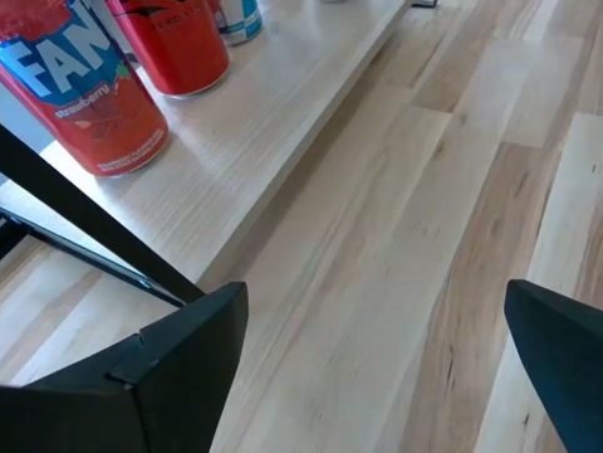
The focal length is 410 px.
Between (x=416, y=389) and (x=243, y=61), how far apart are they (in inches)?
11.45

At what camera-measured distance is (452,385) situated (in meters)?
0.208

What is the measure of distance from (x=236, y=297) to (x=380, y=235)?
0.617ft

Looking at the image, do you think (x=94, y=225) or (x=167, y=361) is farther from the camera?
(x=94, y=225)

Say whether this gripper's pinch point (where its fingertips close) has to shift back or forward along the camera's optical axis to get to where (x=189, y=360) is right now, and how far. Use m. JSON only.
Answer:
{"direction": "back", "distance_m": 0.031}

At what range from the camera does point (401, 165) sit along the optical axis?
30.7 centimetres

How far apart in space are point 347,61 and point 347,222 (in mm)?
136

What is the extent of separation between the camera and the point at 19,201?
301 millimetres

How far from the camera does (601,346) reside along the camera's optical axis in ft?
0.221

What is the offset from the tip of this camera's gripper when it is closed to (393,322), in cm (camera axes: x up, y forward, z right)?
(-3.7, 12.8, 3.3)

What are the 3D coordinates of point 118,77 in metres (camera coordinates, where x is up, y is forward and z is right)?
(0.089, 0.254, -0.108)

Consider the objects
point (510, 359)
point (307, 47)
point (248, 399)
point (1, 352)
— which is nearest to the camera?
point (510, 359)

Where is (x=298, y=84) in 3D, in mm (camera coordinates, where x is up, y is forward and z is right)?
(110, 319, -2)

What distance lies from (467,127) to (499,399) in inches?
8.16

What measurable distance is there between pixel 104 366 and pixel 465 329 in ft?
0.669

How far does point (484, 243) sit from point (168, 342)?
22.8 centimetres

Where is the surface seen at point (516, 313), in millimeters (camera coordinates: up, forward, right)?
(-22, 96, 54)

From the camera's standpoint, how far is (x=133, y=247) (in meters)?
0.181

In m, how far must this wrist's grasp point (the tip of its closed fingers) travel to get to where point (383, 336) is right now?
0.135

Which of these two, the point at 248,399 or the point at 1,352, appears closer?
the point at 248,399

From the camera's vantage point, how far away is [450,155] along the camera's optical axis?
0.302 metres

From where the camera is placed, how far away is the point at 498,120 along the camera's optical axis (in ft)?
1.025

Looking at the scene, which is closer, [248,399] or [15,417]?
[15,417]

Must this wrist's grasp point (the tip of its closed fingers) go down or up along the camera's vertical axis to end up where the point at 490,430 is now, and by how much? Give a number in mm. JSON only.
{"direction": "down", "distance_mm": 81}

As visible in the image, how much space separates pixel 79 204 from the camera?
15.4cm

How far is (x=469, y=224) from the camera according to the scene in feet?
0.862

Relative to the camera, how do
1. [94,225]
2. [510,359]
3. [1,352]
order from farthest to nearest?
1. [1,352]
2. [510,359]
3. [94,225]
